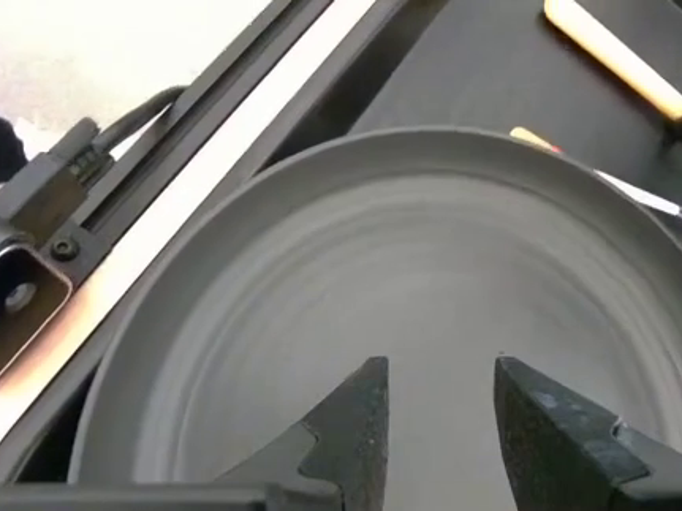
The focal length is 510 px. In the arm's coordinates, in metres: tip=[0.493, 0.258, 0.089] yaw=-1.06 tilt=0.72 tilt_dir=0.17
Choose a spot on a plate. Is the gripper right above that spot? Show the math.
Plate: pixel (420, 285)
Spot straight below the gripper: (359, 405)
Gap right in the image ≈ 0.023 m
Gap up in the image ≈ 0.050 m
Image right, in the arm's axes = (cos(yaw), sin(yaw)) = (cos(-1.06), sin(-1.06)) = (0.489, -0.872)
Image up, in the arm's axes = (-sin(yaw), cos(yaw)) = (0.872, 0.489)
Move = gap right × image right + gap up × image up = 0.023 × (0.489, -0.872) + 0.050 × (0.872, 0.489) = (0.055, 0.004) m
New position = tip + move = (0.493, 0.258) + (0.055, 0.004) = (0.548, 0.262) m
Distance to move = √(0.055² + 0.004²) = 0.055 m
Lined up (within 0.02 m)? 0.055 ≥ 0.02, so no
